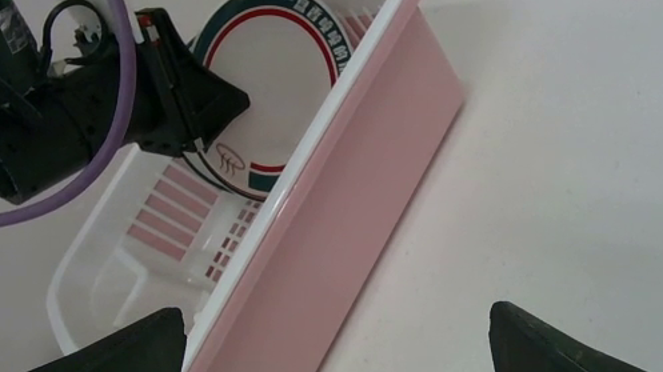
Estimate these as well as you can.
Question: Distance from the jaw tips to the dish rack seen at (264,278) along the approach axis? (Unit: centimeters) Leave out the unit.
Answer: 15.2

